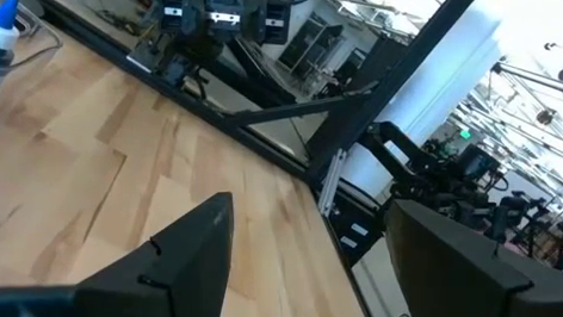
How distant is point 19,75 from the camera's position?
1.381 ft

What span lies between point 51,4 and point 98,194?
1.442ft

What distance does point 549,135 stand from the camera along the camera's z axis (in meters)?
3.794

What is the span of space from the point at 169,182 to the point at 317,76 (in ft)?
11.259

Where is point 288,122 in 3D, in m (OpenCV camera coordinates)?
(0.014, -0.077, 0.820)

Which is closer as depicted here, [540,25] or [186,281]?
[186,281]

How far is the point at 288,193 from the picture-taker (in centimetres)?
65.3

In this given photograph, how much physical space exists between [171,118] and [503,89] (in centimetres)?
423.3

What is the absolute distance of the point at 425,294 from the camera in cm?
8.6

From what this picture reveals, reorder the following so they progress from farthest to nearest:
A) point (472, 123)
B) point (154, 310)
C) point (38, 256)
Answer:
1. point (472, 123)
2. point (38, 256)
3. point (154, 310)

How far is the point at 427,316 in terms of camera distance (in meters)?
0.085

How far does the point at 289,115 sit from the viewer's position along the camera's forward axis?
0.745 m

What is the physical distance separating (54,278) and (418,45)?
0.649 meters

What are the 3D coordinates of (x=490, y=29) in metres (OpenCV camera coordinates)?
(1.448, -0.896, 2.641)

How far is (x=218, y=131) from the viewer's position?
0.680 m

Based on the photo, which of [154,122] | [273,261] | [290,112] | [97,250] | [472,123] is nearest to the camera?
[97,250]

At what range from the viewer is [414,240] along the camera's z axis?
0.295 ft

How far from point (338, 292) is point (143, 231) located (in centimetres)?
26.2

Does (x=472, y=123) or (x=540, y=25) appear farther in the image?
(x=472, y=123)

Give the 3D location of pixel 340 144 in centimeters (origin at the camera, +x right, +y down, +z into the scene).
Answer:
(11.5, -2.7, 75.8)

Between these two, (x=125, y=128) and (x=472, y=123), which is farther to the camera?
(x=472, y=123)

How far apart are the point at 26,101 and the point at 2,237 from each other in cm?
18.9

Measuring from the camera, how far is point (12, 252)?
257 mm
